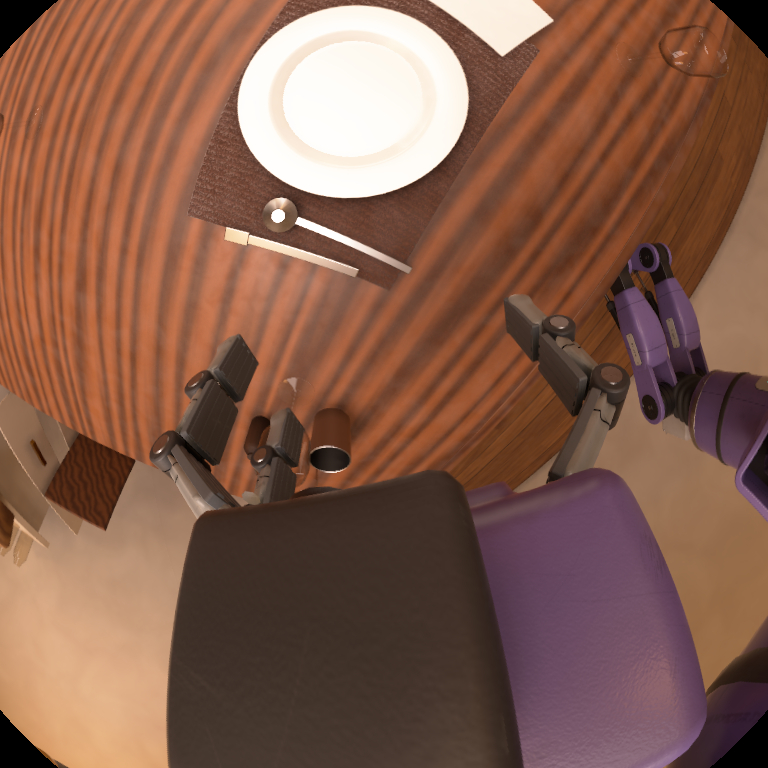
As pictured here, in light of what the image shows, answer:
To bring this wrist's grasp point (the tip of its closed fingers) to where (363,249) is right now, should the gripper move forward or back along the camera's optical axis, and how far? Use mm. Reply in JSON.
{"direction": "forward", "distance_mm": 201}

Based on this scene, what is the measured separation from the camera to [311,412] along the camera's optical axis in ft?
1.73

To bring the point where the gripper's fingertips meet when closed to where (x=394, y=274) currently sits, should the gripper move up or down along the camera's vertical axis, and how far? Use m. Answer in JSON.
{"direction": "up", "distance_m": 0.127}

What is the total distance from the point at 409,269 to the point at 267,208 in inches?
7.72

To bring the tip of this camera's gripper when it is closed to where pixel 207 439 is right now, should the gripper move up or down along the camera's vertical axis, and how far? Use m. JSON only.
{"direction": "down", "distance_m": 0.038}

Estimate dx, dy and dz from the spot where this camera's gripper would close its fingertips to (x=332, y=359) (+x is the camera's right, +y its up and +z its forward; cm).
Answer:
(-8.0, 2.0, 30.8)

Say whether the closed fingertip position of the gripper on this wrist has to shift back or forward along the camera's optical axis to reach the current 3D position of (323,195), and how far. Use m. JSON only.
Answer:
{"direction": "forward", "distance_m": 0.141}

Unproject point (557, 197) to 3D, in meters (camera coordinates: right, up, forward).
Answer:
(0.240, 0.258, 0.316)

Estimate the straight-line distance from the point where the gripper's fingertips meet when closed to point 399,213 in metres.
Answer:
0.26

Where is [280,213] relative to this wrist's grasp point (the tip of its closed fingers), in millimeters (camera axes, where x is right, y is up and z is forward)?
(-121, 181, 148)

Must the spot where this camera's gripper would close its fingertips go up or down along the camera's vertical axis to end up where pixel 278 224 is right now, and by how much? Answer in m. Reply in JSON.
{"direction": "up", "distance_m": 0.172}

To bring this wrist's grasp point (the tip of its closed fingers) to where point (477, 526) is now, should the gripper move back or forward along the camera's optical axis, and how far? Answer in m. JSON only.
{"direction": "back", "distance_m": 0.114}

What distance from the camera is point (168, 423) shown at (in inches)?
20.49

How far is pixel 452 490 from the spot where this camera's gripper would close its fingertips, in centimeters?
13.2

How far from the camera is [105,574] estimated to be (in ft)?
3.35

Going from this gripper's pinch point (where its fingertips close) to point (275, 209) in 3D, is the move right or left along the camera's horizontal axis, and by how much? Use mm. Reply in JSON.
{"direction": "left", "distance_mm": 127}

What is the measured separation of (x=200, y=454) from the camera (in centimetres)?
9.6

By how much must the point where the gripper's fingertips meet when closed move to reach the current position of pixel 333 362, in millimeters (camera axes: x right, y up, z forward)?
(-79, 16, 311)
